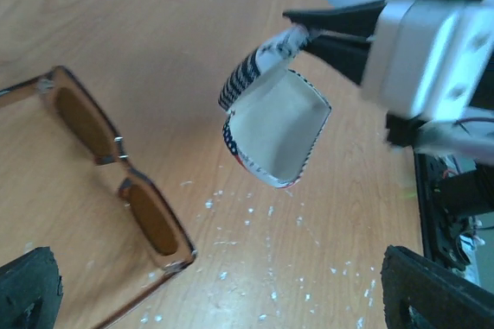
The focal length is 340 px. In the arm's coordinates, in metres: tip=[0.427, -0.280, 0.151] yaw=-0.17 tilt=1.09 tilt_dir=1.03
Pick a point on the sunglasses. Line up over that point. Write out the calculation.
Sunglasses: pixel (153, 215)
Going straight down, the gripper lands at: (84, 307)
Error right in the image ≈ 0.024 m
Error up in the image ≈ 0.052 m
Image right, in the arm's axes = (cos(yaw), sin(yaw)) = (cos(-0.17), sin(-0.17)) = (0.986, -0.169)
Image up, in the arm's axes = (-sin(yaw), cos(yaw)) = (0.169, 0.986)
Move = error right · image right + error up · image up = 0.024 · (0.986, -0.169) + 0.052 · (0.169, 0.986) = (0.032, 0.047) m
New position = tip + move = (0.427, -0.280) + (0.032, 0.047) = (0.459, -0.233) m
Distance to move = √(0.032² + 0.047²) = 0.057 m
Already lined up (within 0.02 m)? 0.057 ≥ 0.02, so no
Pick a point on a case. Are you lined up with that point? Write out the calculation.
Case: pixel (277, 131)
Going straight down, the gripper lands at: (84, 307)
Error right in the image ≈ 0.077 m
Error up in the image ≈ 0.100 m
Image right, in the arm's axes = (cos(yaw), sin(yaw)) = (cos(-0.17), sin(-0.17)) = (0.986, -0.169)
Image up, in the arm's axes = (-sin(yaw), cos(yaw)) = (0.169, 0.986)
Move = error right · image right + error up · image up = 0.077 · (0.986, -0.169) + 0.100 · (0.169, 0.986) = (0.093, 0.086) m
New position = tip + move = (0.427, -0.280) + (0.093, 0.086) = (0.520, -0.194) m
Distance to move = √(0.093² + 0.086²) = 0.127 m
Lined up (within 0.02 m)? 0.127 ≥ 0.02, so no
